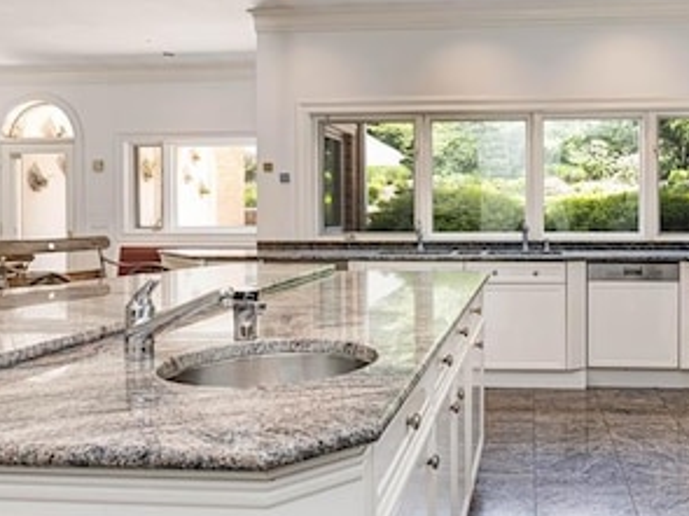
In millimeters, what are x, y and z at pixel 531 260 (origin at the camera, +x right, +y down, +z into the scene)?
(1313, 15, 4460)

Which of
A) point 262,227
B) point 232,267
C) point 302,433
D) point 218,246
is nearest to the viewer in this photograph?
point 302,433

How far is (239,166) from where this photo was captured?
7834 mm

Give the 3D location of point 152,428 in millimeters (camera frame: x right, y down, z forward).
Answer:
(-263, 243, 1060)

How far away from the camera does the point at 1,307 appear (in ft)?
7.09

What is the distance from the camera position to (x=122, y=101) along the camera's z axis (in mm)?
7868

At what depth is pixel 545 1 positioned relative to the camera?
14.9 feet

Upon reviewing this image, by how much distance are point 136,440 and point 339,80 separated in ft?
14.6

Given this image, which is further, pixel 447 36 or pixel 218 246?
pixel 218 246

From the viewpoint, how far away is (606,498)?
271cm

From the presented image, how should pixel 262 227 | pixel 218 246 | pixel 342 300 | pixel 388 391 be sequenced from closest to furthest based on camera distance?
pixel 388 391
pixel 342 300
pixel 262 227
pixel 218 246

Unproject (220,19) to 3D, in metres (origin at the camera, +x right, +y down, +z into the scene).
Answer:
(-0.97, -1.98, 5.68)

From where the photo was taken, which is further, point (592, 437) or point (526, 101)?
point (526, 101)

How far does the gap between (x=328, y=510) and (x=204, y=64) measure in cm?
709

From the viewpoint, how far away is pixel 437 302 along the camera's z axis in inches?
88.8

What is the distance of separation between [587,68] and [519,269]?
1612 mm

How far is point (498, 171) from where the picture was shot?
505cm

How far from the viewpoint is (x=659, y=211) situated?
4.68 metres

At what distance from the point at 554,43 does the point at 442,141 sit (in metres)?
1.15

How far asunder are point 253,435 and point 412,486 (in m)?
0.52

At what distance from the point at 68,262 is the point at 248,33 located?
3919mm

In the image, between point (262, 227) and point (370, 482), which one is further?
point (262, 227)

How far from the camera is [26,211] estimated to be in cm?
842
